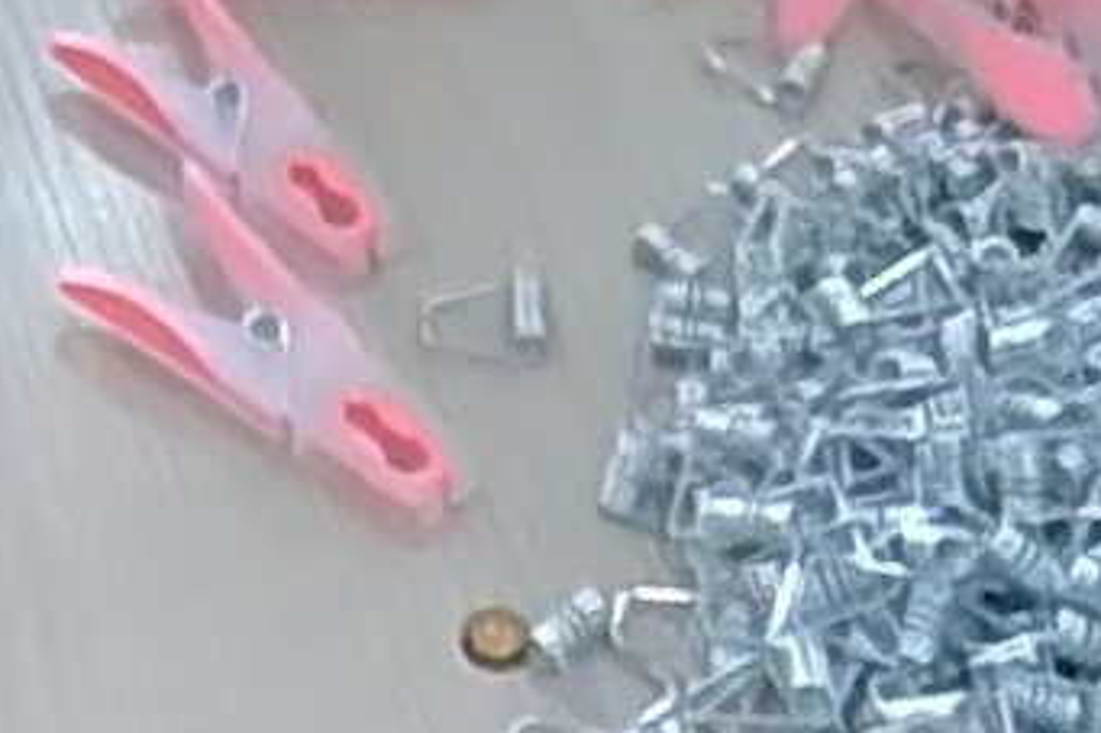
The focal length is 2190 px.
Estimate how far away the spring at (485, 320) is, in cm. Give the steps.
Edge pixels: (418, 313), (552, 313)
Actual size ≈ 2.4 cm
Apparent size = 552 - 418 = 134 px
Distance from the camera = focal length × actual size / apparent size = 2190 × 2.4 / 134 = 39.2 cm
